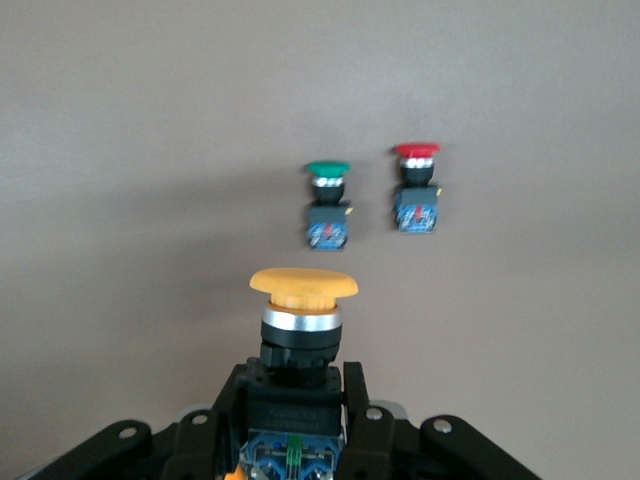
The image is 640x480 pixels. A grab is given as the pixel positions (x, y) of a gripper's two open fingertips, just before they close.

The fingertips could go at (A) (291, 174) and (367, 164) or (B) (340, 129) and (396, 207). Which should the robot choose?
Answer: A

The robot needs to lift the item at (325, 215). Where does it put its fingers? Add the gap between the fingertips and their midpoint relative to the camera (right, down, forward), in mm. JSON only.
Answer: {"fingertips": [[298, 204], [360, 204]], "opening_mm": 59, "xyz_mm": [7, -35, 366]}

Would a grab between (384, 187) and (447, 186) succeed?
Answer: Yes

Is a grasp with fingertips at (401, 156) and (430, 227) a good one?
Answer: No

